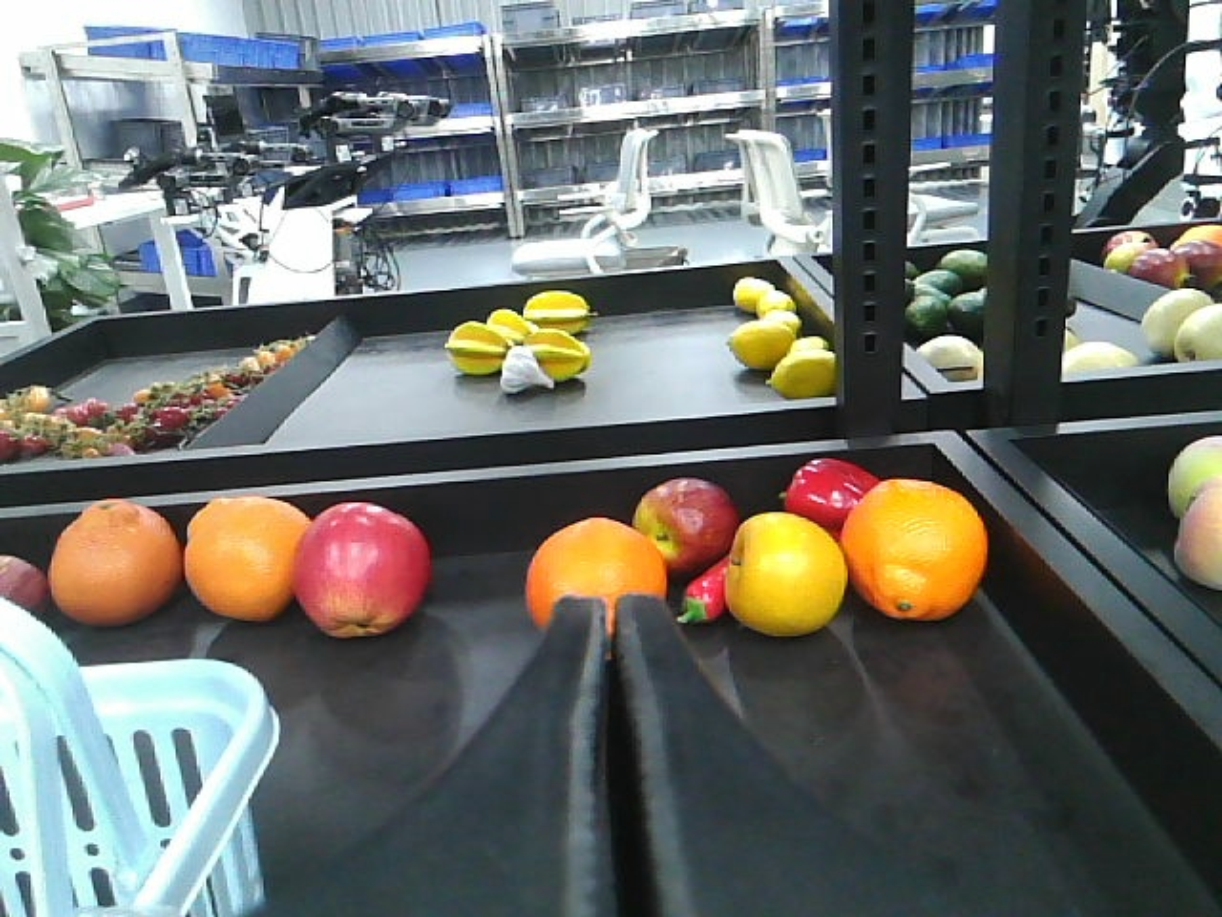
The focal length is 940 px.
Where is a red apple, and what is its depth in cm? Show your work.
Location: (363, 572)
Edge pixels: (294, 570), (430, 570)
Size in the image = 430 - 294 = 136 px
Physical size ≈ 9.4 cm
Distance from the camera = focal length × physical size / size in the image = 940 × 9.4 / 136 = 65.0 cm
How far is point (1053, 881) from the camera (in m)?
0.438
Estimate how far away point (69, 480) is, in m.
0.900
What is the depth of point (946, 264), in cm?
148.4
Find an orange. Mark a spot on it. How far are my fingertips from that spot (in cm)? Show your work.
Where the fingertips would meet: pixel (611, 659), depth ≈ 12.0 cm
Orange: pixel (913, 539), depth ≈ 61.7 cm
Forward = object depth - fingertip depth = 61.7 - 12.0 = 49.7 cm
Right of the fingertips ≈ 19.6 cm
Down from the fingertips ≈ 4.5 cm
Straight-line distance = √(forward² + right² + down²) = √(49.7² + 19.6² + 4.5²) = 53.6 cm
